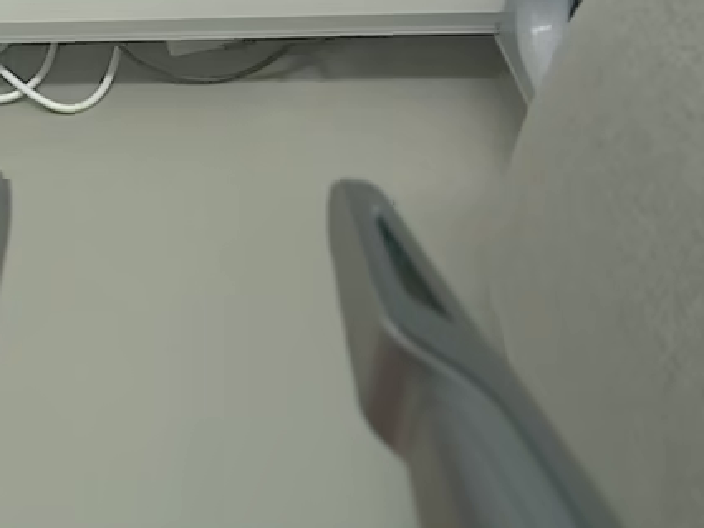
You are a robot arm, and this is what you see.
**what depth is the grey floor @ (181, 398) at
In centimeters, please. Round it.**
I'd say 51 cm.

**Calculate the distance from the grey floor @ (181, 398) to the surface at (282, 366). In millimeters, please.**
They're about 68 mm apart.

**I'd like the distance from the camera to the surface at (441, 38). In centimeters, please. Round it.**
Maybe 77 cm.

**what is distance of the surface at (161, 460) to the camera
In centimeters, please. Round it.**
Roughly 48 cm from the viewpoint.

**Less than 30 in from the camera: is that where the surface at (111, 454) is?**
yes

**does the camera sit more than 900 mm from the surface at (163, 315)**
no

